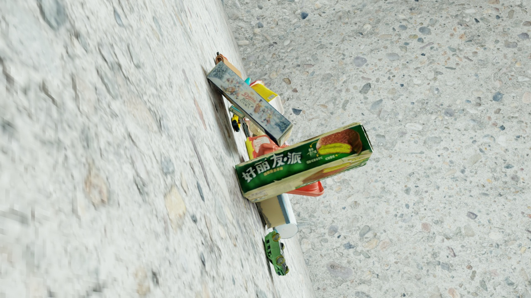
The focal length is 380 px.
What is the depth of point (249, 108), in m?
0.75
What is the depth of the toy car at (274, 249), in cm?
72.9
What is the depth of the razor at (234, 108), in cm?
94.2
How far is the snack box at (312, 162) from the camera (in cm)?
70.7
